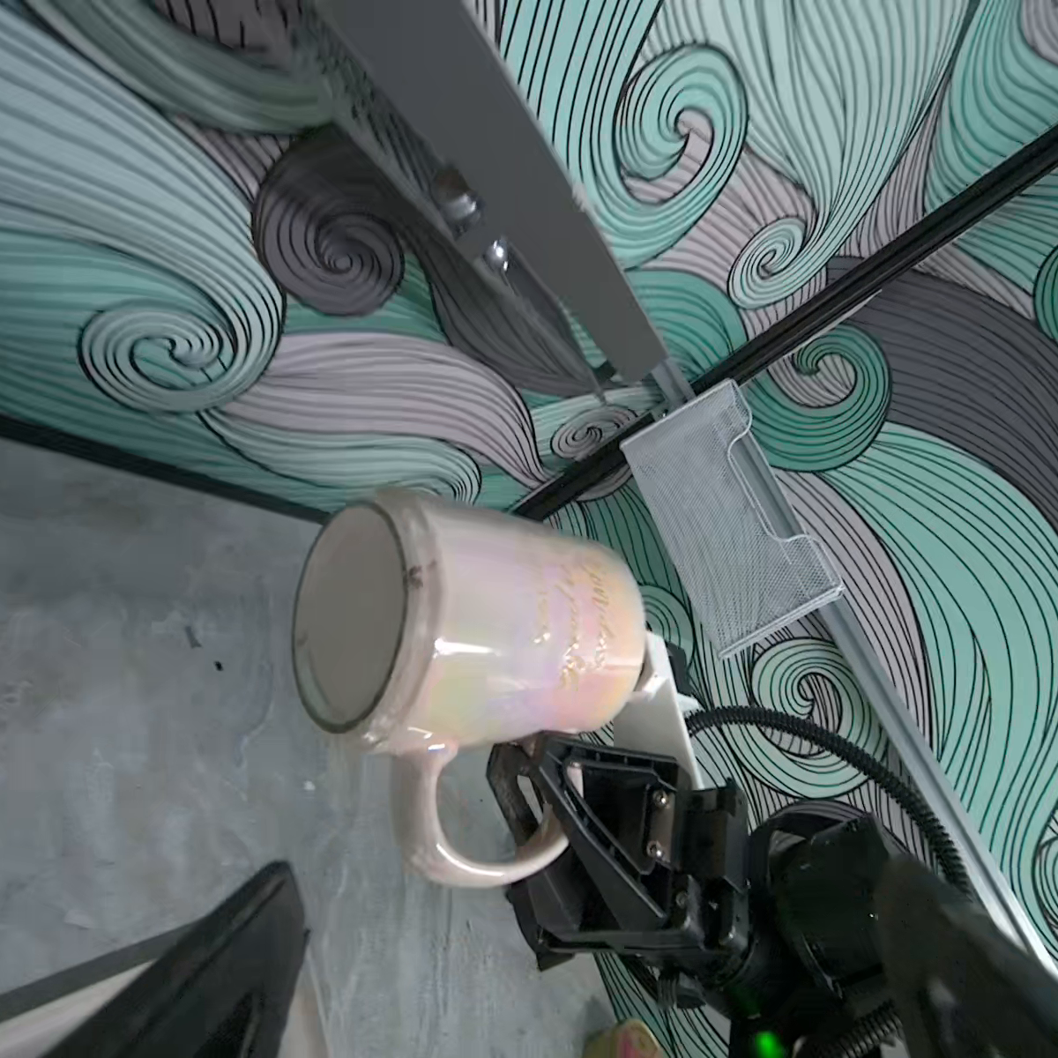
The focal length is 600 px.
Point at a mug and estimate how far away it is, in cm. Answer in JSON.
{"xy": [514, 631], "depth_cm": 19.6}
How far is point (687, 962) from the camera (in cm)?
26.6
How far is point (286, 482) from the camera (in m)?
0.622
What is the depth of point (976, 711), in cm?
62.7
